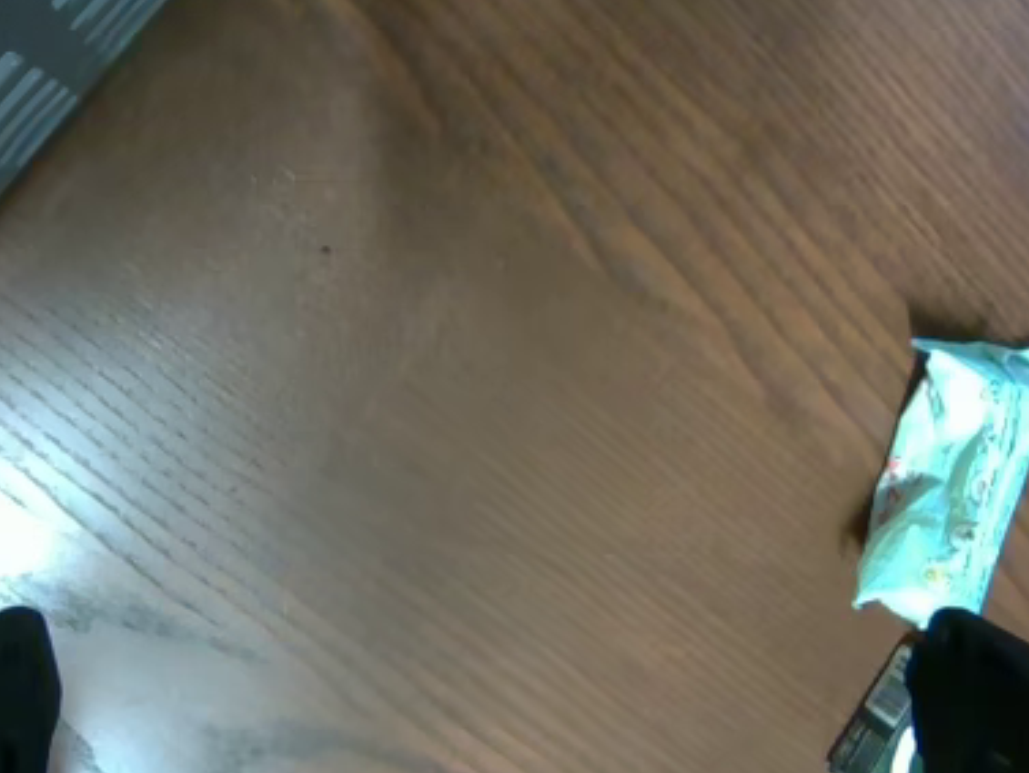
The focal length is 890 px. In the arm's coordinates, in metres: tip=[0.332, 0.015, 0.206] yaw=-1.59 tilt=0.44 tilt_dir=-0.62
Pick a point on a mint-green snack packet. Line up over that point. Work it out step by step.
Mint-green snack packet: pixel (975, 413)
Spot straight below the gripper: (312, 387)
Offset right in the picture ~ 0.244 m
Offset up in the picture ~ -0.012 m
Picture right, in the arm's axes = (cos(yaw), sin(yaw)) = (cos(-1.59), sin(-1.59)) = (-0.019, -1.000)
Picture up, in the arm's axes = (-sin(yaw), cos(yaw)) = (1.000, -0.019)
Move = offset right * picture right + offset up * picture up = 0.244 * (-0.019, -1.000) + (-0.012) * (1.000, -0.019) = (-0.017, -0.244) m
New position = tip + move = (0.332, 0.015) + (-0.017, -0.244) = (0.315, -0.229) m
Length of the move = sqrt((-0.017)**2 + (-0.244)**2) = 0.245 m
Lined up already (within 0.02 m)? 0.245 >= 0.02, so no
